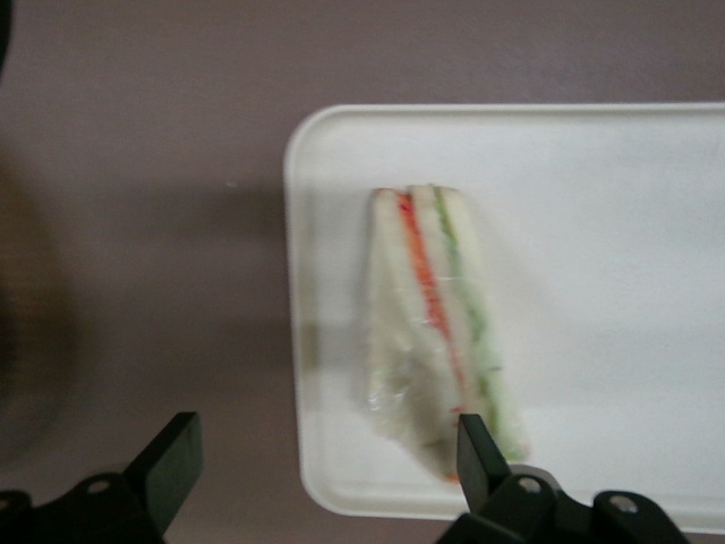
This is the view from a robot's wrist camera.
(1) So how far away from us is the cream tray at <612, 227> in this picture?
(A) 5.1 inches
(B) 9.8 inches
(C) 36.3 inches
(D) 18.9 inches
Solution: B
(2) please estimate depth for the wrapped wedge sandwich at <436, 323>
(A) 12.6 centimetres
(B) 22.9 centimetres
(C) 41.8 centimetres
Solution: B
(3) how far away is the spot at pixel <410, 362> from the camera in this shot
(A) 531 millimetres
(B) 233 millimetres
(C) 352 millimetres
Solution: B
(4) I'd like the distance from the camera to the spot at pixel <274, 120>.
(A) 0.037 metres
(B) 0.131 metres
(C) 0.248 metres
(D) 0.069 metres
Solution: C
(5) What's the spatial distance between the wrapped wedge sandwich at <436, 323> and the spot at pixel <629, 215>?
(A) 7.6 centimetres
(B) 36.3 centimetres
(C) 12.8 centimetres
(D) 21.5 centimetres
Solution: C
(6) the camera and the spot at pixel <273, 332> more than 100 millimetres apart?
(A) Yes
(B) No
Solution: A
